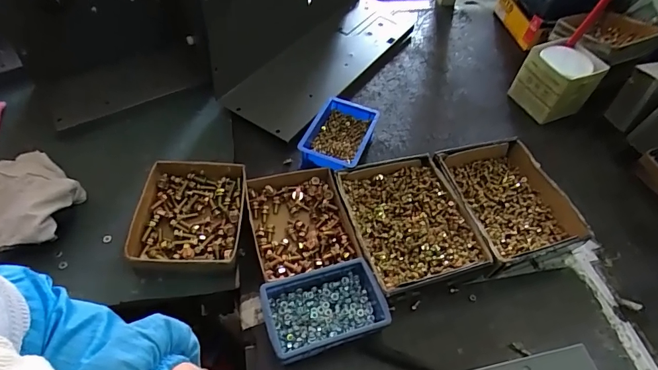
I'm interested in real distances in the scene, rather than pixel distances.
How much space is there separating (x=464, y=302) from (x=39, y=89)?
82.9 cm

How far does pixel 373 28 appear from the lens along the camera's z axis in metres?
0.926

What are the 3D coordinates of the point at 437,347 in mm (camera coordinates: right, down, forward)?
(139, 209, 525)

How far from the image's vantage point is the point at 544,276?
62.2 cm

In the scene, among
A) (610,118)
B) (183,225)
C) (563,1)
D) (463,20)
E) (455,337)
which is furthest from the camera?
(463,20)

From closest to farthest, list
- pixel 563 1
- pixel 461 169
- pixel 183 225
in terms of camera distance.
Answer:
pixel 183 225
pixel 461 169
pixel 563 1

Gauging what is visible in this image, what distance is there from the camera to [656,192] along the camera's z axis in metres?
0.755

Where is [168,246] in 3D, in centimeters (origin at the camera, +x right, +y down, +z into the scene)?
(-22.0, 8.4, 56.2)

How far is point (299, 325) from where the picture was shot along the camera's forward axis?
0.519 m

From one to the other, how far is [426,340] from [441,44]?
71.9cm

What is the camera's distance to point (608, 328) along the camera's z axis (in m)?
0.577

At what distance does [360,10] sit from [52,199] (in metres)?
0.733

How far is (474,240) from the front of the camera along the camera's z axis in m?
0.590

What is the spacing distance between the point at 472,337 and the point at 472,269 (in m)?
0.088

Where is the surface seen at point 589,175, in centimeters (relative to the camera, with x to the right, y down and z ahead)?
(49.4, -1.8, 77.8)

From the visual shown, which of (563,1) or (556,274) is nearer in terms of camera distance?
(556,274)

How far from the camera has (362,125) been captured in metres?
0.720

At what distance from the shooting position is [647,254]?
0.679 m

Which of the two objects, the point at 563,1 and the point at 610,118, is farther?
the point at 563,1

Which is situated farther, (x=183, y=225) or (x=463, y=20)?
(x=463, y=20)

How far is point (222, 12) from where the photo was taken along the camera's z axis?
0.785 m

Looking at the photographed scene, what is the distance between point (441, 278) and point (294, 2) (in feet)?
2.005

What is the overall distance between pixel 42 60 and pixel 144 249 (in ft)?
1.373
